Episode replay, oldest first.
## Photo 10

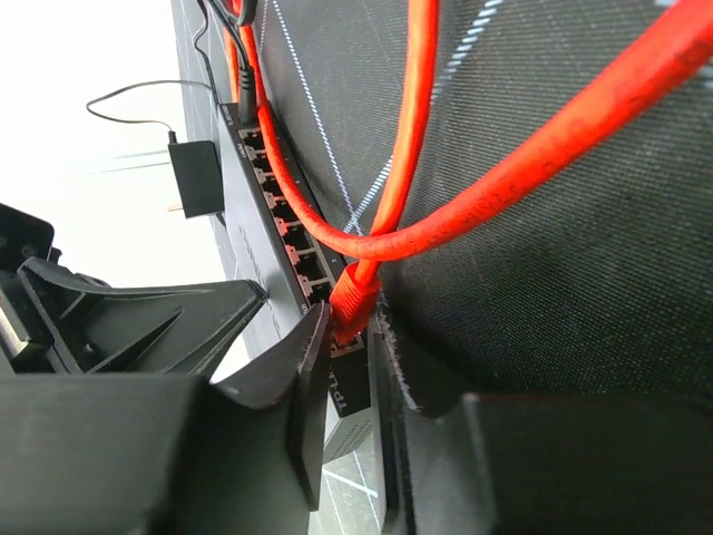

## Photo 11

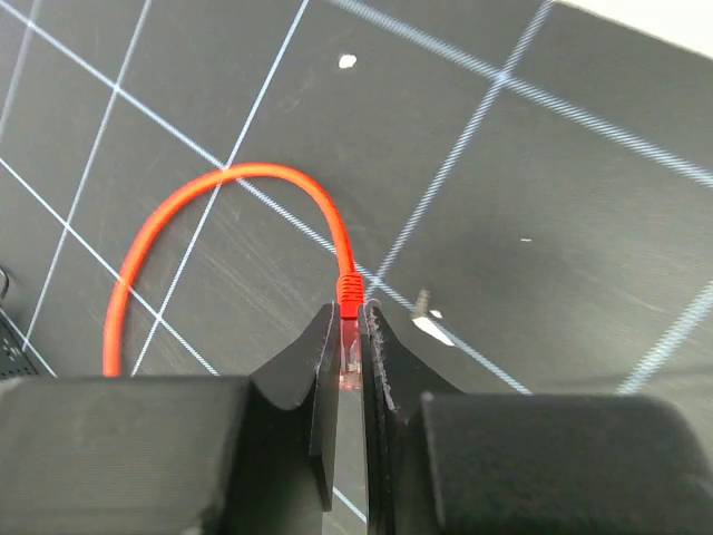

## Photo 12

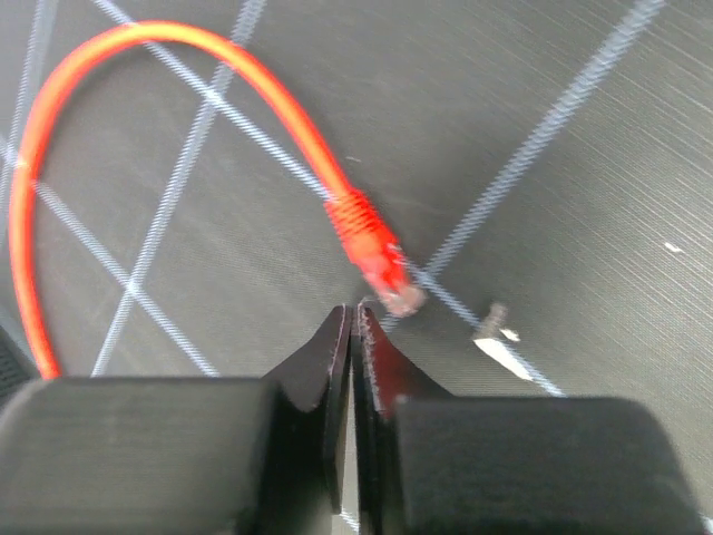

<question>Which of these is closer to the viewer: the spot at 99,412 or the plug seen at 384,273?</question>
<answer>The spot at 99,412.</answer>
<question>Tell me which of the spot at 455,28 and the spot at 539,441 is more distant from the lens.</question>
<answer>The spot at 455,28.</answer>
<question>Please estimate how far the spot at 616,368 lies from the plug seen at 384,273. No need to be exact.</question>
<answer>74 millimeters.</answer>
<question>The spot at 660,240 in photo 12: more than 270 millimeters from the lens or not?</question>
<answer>No.</answer>
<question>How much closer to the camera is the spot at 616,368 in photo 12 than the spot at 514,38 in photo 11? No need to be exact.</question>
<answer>49 millimeters.</answer>
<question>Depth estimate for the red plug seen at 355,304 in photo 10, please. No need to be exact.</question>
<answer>133 millimeters.</answer>
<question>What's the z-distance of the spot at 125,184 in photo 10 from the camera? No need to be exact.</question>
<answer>722 millimeters.</answer>
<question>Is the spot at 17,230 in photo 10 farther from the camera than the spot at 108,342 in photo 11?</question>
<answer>No.</answer>
